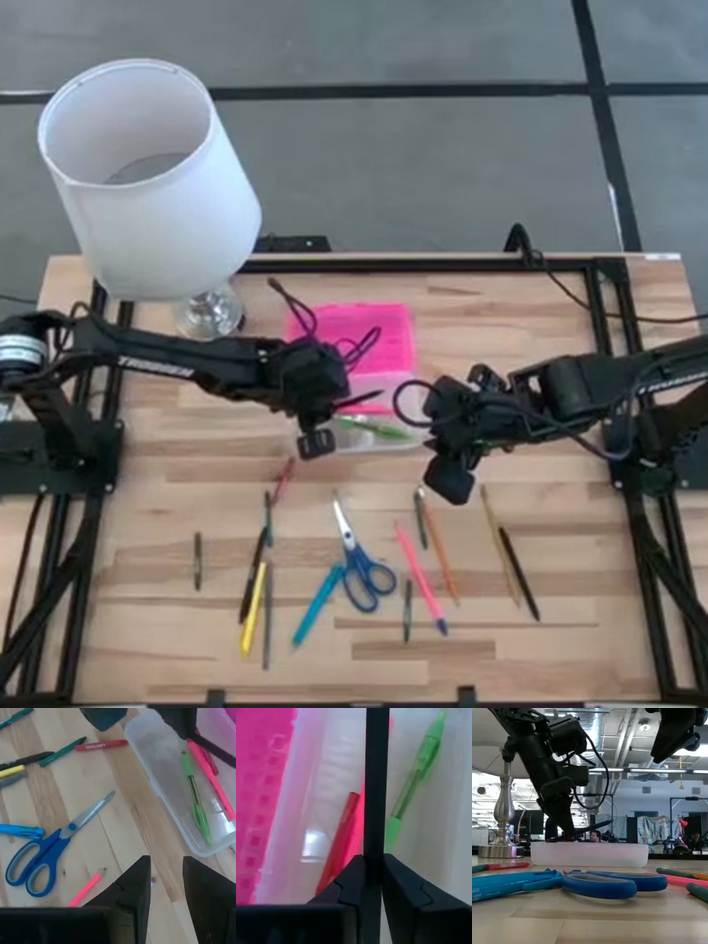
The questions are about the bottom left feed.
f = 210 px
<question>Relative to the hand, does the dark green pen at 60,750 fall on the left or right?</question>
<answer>left</answer>
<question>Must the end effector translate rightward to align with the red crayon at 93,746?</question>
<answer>nope</answer>
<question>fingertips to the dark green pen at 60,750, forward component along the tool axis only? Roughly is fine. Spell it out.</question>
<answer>twenty-six centimetres</answer>
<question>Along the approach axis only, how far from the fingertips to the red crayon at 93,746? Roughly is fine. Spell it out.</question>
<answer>twenty-six centimetres</answer>
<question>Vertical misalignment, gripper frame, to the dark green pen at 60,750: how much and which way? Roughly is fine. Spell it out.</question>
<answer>up five centimetres</answer>
